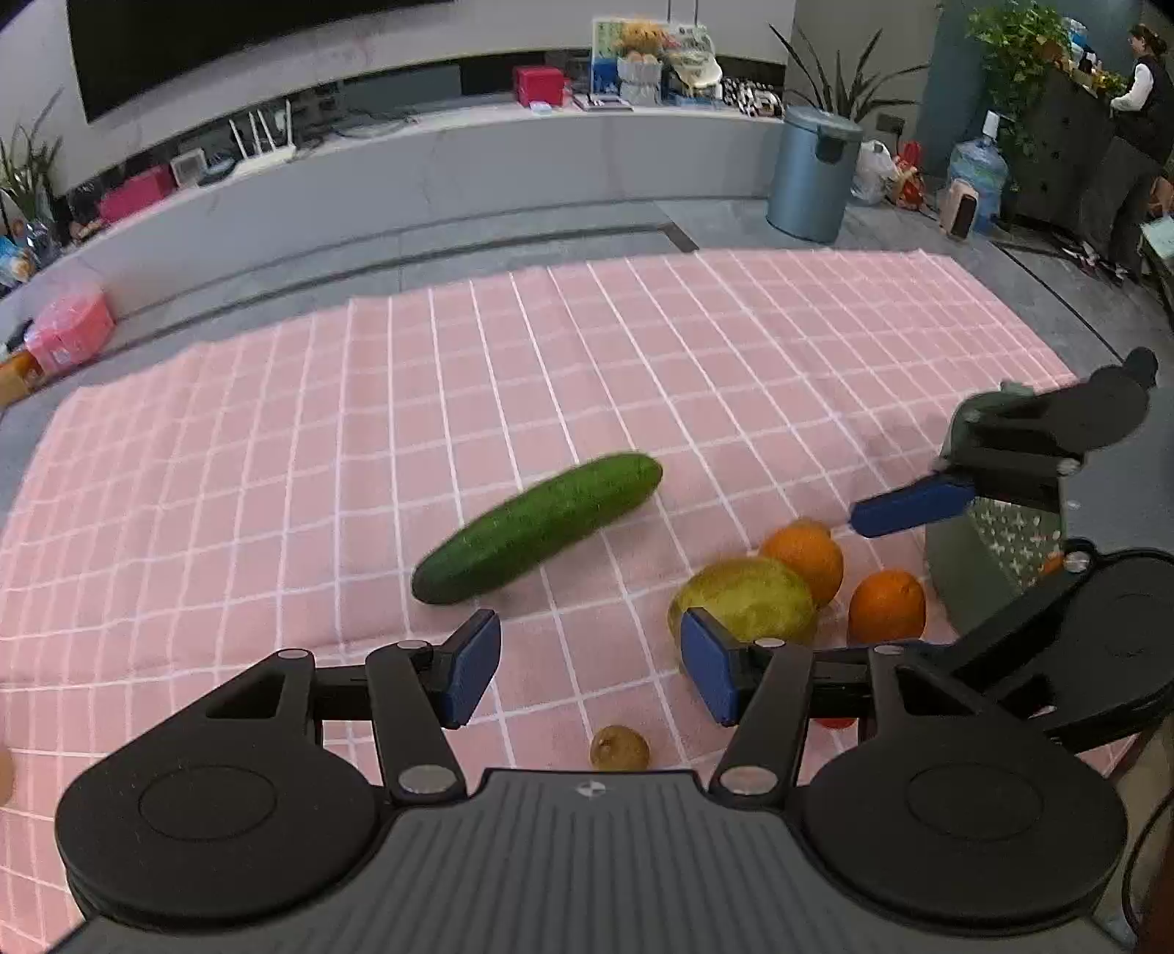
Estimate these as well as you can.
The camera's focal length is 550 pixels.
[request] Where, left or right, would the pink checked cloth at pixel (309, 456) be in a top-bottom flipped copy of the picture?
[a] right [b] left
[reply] [b] left
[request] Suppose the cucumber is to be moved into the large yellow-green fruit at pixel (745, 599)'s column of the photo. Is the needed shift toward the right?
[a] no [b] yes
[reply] [b] yes
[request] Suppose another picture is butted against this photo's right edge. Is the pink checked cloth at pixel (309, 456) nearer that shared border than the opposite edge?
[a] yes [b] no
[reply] [b] no
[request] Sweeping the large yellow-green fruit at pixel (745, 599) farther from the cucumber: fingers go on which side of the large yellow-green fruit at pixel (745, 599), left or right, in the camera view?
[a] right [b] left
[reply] [b] left
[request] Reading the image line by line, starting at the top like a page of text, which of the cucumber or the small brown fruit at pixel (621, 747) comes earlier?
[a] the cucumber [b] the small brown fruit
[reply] [a] the cucumber
